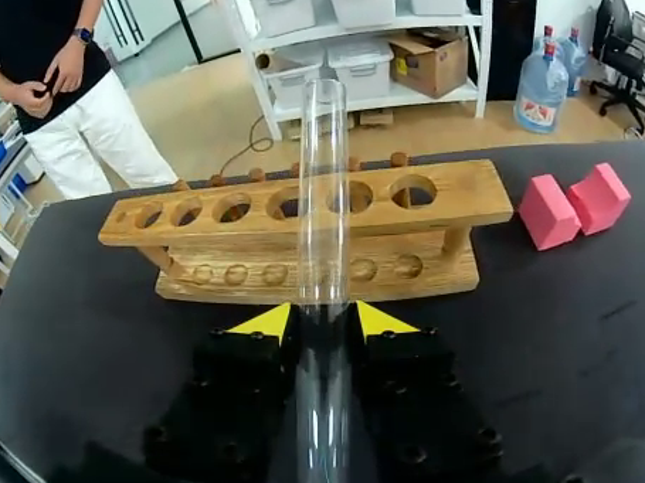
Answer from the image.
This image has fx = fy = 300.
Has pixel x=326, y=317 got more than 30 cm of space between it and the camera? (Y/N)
N
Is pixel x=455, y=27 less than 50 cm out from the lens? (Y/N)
N
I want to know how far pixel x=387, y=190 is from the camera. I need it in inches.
Roughly 5.3 in from the viewpoint.
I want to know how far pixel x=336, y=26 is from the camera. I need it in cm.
102.5 cm.
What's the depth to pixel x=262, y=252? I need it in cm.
Close to 21.7 cm.
